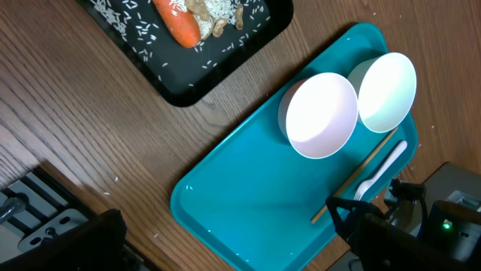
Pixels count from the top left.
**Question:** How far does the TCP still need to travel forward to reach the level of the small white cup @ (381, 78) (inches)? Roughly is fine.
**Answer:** 13

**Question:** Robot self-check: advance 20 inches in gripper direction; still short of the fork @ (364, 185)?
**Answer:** nope

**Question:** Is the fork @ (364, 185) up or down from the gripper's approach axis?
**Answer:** down

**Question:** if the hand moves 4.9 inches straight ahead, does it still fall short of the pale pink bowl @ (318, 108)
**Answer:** yep

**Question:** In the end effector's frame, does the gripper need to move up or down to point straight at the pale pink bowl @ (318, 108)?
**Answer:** down

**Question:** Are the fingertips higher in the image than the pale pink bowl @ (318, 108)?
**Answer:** nope

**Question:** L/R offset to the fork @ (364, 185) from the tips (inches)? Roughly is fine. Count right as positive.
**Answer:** 9

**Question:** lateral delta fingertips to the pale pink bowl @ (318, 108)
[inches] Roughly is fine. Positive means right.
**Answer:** 5

